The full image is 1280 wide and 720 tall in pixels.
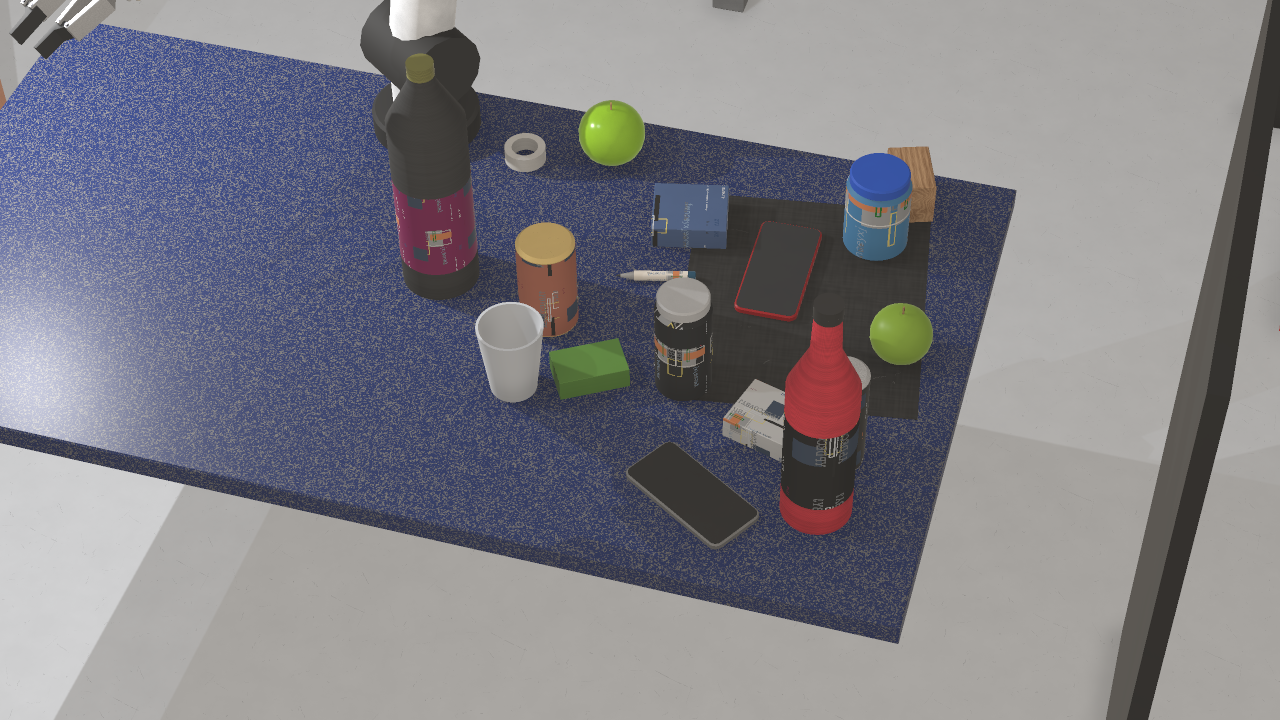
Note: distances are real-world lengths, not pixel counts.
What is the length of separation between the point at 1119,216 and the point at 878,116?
0.466m

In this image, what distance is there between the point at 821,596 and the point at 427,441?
0.464 metres

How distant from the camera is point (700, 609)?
332.2 centimetres

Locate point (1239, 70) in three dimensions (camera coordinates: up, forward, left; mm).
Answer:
(518, 4135, -1073)

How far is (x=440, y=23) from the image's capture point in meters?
2.697

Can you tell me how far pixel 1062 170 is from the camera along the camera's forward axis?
12.984 feet

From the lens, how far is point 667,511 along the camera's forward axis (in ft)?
7.909

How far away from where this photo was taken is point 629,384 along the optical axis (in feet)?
8.324

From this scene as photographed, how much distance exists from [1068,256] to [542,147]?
132.1 centimetres

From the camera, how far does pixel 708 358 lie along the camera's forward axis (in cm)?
248.7

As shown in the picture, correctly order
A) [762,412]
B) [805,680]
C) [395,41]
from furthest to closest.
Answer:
[805,680]
[395,41]
[762,412]

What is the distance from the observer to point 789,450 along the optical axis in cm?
232.2

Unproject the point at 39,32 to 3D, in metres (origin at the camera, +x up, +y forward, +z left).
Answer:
(0.603, 4.253, 1.106)

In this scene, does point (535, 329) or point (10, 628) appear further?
point (10, 628)

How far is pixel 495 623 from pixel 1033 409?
2.991 ft

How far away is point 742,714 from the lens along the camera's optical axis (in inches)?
125.84
